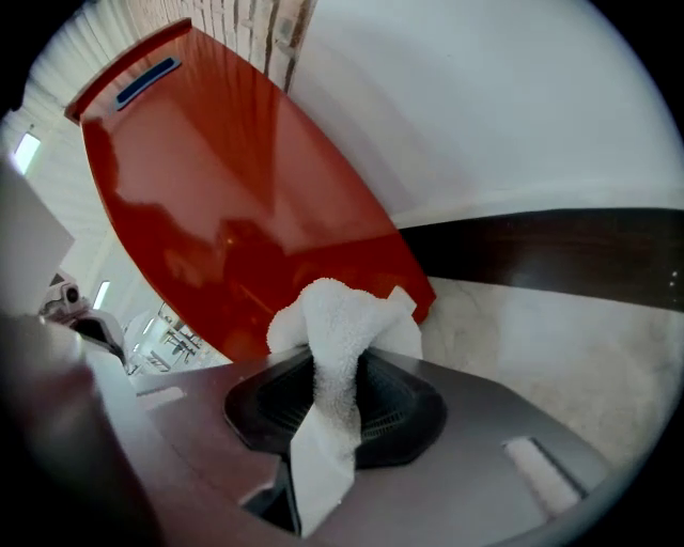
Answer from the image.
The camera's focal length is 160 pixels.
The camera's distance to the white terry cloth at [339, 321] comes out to nine centimetres.
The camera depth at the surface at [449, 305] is eighteen centimetres.
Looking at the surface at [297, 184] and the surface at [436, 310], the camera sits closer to the surface at [297, 184].
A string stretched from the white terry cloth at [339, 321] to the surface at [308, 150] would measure thirteen centimetres.
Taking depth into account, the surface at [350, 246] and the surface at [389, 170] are eleven centimetres apart.
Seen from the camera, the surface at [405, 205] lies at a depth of eighteen centimetres.
